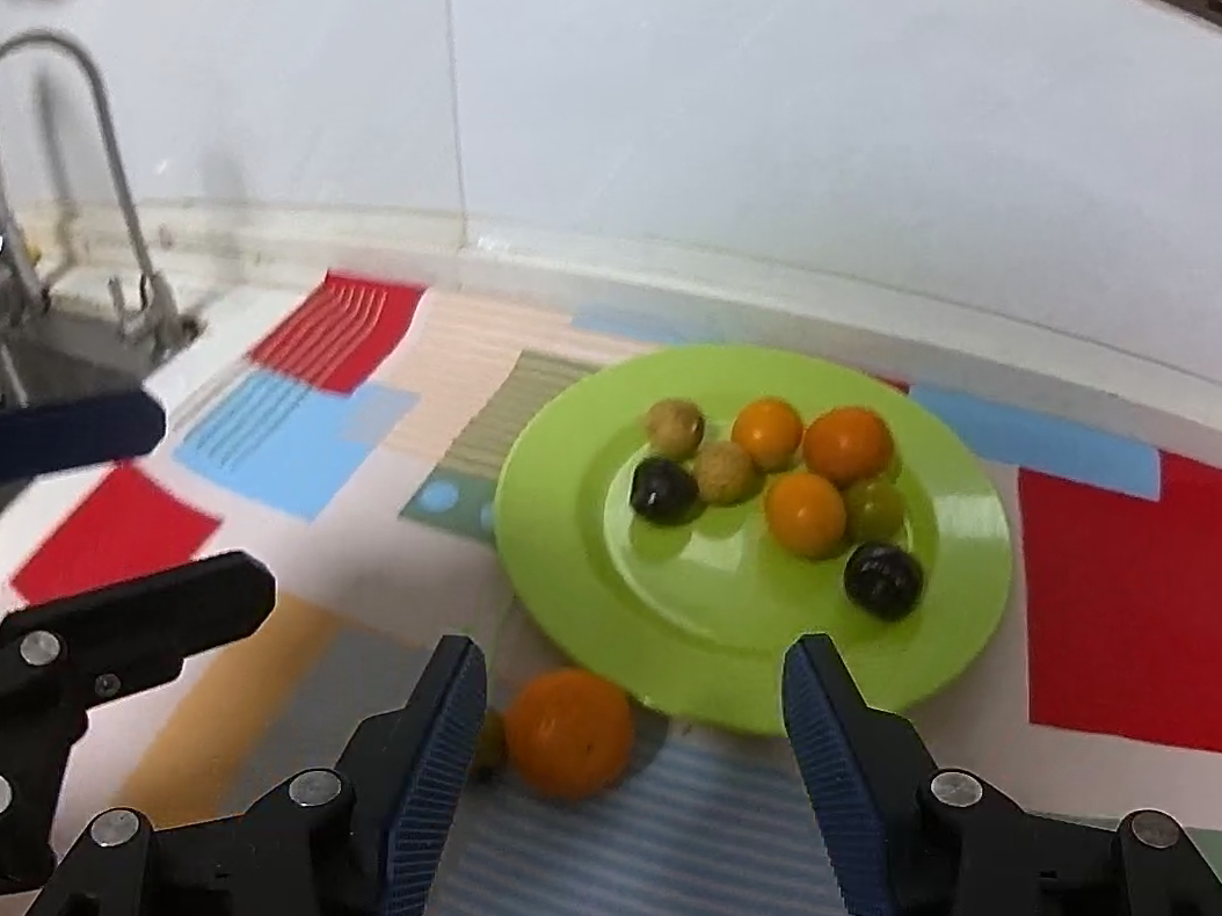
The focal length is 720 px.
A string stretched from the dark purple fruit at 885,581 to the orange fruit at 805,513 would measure 1.7 in.
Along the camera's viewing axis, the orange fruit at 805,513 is 10.9 in out.
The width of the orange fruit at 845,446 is 1.6 in.
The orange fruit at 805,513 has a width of 1.3 in.
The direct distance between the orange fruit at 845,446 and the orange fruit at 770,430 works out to 1.4 in.
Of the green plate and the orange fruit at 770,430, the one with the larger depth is the orange fruit.
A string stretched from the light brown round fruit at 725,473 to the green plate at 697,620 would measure 2.7 in.
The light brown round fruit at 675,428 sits 12.6 in from the camera.
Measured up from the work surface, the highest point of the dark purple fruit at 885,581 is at 1.2 in.
